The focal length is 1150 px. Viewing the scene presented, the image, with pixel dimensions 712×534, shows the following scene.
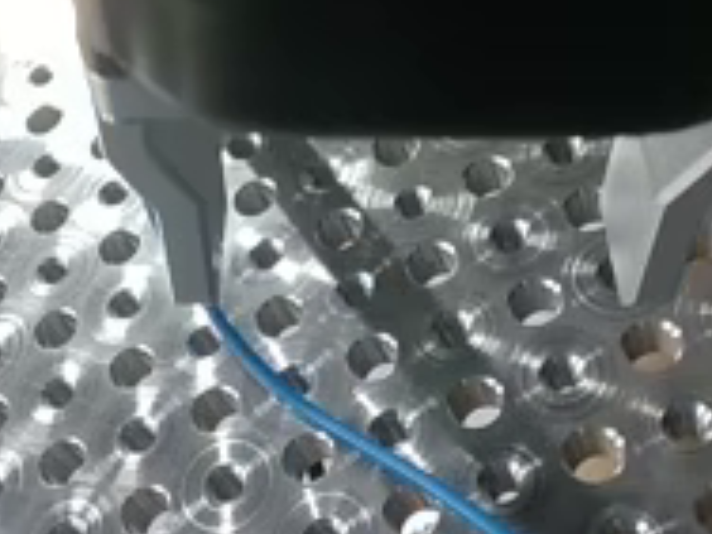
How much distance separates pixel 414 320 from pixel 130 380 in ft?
0.17

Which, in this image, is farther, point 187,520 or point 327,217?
point 327,217

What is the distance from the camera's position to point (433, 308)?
19.2 cm

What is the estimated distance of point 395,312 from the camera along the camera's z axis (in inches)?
7.63

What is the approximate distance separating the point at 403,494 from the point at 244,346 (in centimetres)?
3.9

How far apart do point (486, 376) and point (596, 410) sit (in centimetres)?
1.8

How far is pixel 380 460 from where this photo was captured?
17.9cm

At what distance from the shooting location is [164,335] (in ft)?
0.68

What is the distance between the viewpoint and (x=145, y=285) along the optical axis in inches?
8.40

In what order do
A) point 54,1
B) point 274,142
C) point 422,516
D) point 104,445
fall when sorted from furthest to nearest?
point 54,1, point 274,142, point 104,445, point 422,516

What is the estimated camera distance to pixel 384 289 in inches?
7.76

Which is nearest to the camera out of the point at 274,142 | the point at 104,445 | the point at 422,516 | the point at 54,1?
the point at 422,516

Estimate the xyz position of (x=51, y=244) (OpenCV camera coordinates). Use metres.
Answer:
(-0.060, -0.004, 0.226)

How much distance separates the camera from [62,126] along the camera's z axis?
0.802 ft

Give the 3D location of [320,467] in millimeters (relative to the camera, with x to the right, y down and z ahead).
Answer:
(-6, 32, 183)

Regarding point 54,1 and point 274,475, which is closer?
point 274,475

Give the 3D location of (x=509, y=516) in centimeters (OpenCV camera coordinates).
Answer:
(2.2, 3.6, 16.9)

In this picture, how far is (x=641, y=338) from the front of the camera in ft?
0.59

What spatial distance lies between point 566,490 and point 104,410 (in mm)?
81

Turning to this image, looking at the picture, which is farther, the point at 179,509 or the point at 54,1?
the point at 54,1

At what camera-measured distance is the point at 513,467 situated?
17.3 cm

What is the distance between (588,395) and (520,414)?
1.1 cm

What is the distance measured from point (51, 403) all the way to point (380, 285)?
0.205 feet
